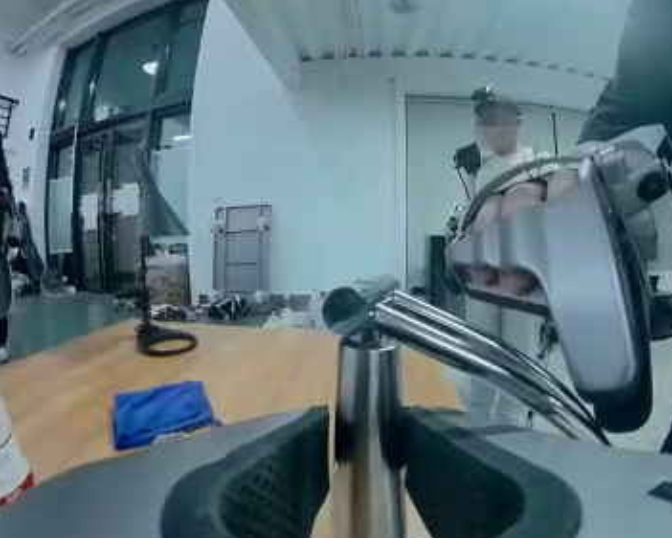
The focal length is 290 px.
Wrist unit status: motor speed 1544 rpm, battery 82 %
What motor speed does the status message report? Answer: 1544 rpm
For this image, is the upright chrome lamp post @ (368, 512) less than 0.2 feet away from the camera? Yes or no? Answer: No.
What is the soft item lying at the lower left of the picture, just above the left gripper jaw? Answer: a folded cloth
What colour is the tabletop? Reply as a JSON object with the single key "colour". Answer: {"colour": "light brown"}
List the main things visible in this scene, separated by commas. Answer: table, folded cloth, metal tubes, grippers, person, glass doors
